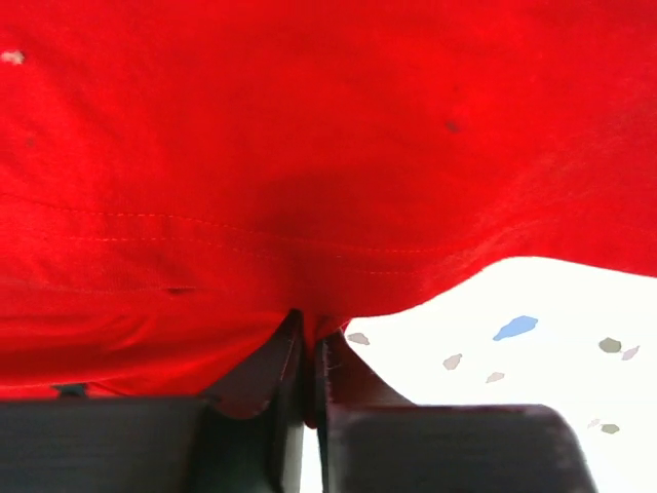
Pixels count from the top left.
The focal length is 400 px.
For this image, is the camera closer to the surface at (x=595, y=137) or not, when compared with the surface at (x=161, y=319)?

yes

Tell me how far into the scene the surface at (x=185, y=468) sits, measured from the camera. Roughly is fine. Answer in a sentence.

The surface at (x=185, y=468) sits about 3cm away.

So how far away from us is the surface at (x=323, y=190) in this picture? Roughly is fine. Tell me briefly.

About 13cm.

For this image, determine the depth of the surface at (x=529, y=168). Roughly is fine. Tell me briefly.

Somewhere near 13cm.

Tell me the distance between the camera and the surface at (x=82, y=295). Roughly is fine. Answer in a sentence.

It's 14cm away.

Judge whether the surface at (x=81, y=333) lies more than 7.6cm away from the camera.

yes

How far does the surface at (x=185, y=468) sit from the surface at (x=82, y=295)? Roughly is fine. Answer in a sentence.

It comes to 13cm.

